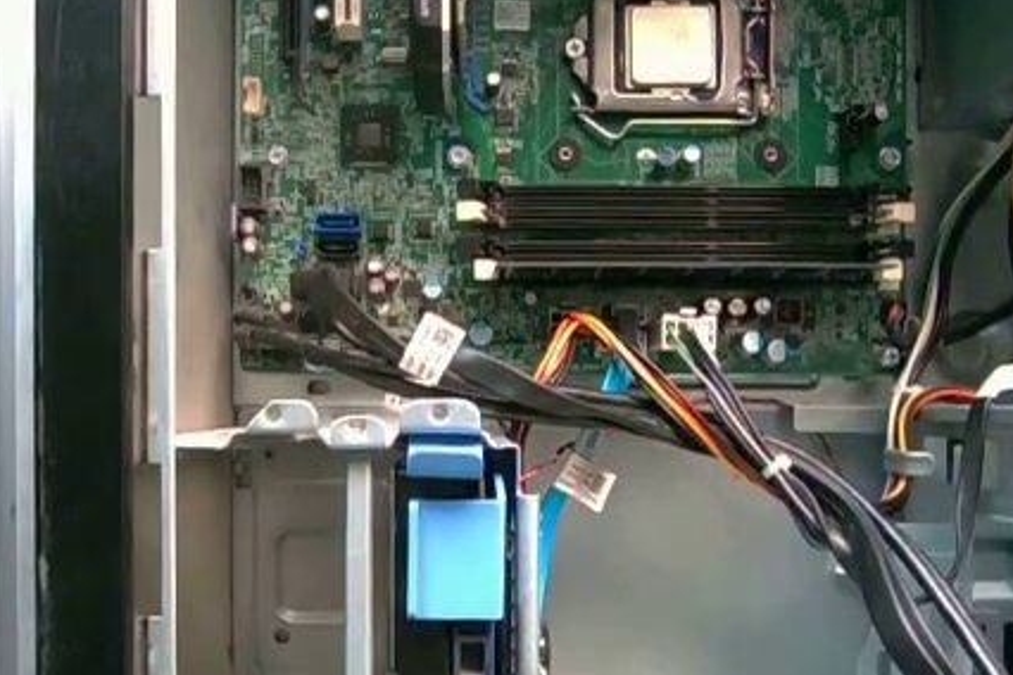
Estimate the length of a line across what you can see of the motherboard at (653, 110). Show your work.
True size ≈ 24.2 cm
Edges: (241, 110), (907, 110)
Size in the image = 907 - 241 = 666 px
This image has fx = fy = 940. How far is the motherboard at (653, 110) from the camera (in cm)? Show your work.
Distance = focal length × true size / size in the image = 940 × 24.2 / 666 = 34.2 cm
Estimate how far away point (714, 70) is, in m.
0.336
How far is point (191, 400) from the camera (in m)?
0.290
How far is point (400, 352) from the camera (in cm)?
27.8
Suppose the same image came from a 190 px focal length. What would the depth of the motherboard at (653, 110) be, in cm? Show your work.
Distance = focal length × true size / size in the image = 190 × 24.2 / 666 = 6.9 cm
